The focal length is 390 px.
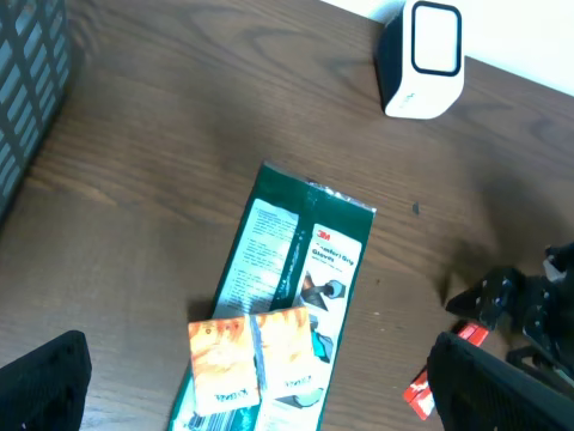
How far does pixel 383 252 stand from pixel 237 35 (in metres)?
0.317

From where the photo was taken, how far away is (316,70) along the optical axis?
501mm

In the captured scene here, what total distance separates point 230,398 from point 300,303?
4.50 inches

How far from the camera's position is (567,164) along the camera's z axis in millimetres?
604

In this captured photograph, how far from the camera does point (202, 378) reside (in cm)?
32.1

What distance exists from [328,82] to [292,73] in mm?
49

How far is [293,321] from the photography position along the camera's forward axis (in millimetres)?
354

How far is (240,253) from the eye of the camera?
0.392 m

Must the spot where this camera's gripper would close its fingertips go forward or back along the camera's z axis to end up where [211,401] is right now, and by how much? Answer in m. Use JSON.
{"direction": "forward", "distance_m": 0.223}

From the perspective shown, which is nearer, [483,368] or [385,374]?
[483,368]

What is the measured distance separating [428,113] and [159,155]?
0.348m

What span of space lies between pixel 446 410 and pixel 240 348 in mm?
266

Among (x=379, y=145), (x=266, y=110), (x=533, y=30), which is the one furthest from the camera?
(x=533, y=30)

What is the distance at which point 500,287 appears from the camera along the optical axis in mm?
385

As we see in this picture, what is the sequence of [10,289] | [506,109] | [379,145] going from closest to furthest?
[10,289] → [379,145] → [506,109]

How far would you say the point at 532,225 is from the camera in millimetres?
545

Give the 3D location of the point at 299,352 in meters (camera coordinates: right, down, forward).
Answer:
(0.010, 0.122, 0.347)

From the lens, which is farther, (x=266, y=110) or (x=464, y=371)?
(x=266, y=110)

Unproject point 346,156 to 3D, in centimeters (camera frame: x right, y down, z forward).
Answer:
(7.0, -7.2, 47.8)

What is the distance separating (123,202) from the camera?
375mm

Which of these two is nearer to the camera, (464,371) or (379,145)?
(464,371)

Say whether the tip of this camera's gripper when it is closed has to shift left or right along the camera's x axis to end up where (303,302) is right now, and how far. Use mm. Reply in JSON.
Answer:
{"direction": "right", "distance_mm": 24}

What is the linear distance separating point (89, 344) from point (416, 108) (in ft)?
1.501

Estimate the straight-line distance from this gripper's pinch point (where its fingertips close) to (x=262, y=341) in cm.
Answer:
25.9

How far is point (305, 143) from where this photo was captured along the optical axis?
46.4 centimetres

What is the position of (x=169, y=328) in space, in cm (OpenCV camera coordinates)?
(-11.1, 10.6, 35.7)

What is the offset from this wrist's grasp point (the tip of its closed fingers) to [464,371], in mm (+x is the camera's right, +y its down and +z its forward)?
(45, -1, -11)
